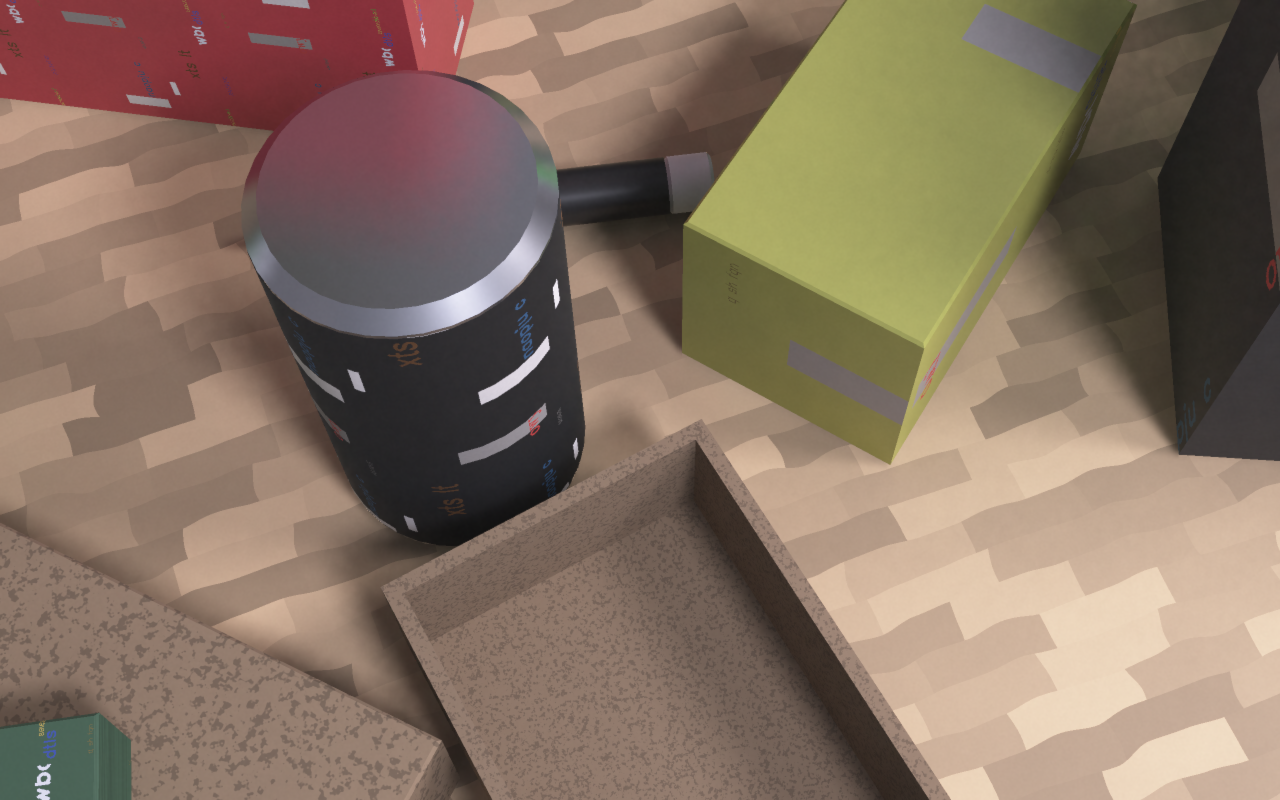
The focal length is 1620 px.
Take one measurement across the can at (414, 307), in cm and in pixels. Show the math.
Physical size ≈ 6.4 cm
Edges: (296, 360), (564, 242)
Apparent size = √((564 − 296)² + (360 − 242)²) = 293 px
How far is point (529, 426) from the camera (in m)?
0.379
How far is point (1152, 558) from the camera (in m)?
0.423
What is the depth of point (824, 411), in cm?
43.1
